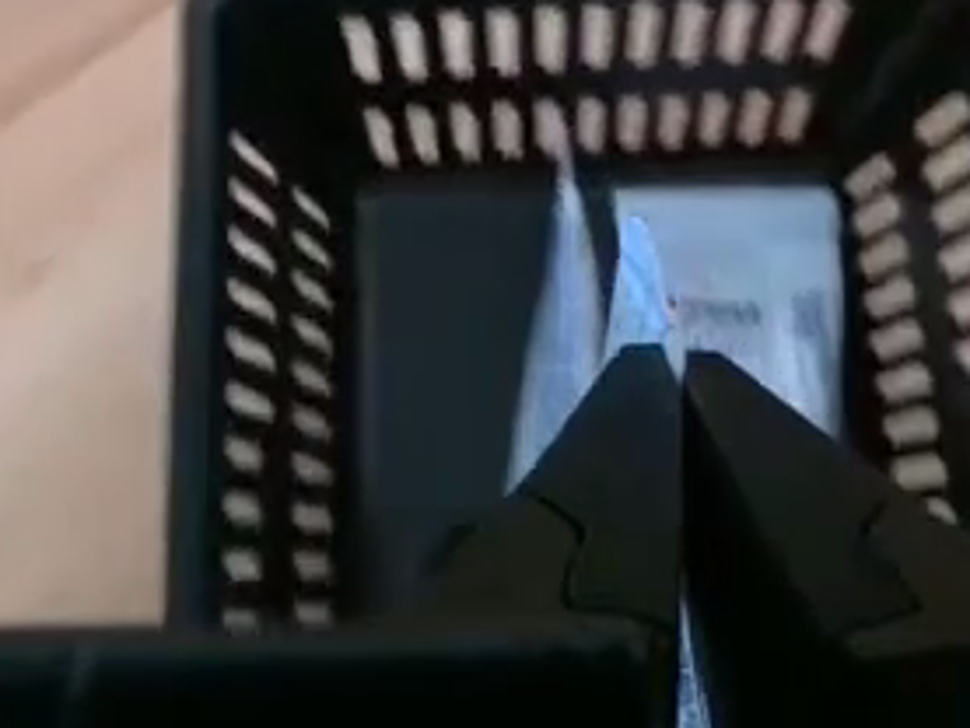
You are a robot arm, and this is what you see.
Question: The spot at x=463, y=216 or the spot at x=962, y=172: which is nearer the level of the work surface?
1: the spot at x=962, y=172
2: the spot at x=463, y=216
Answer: 2

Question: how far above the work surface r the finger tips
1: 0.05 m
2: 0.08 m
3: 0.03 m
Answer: 2

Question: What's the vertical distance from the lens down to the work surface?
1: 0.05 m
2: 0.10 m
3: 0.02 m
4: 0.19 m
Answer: 4

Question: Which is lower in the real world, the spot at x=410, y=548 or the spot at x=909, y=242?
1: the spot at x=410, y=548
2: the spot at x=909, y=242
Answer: 1

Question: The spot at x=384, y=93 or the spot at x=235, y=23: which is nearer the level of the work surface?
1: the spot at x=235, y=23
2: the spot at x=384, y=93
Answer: 2

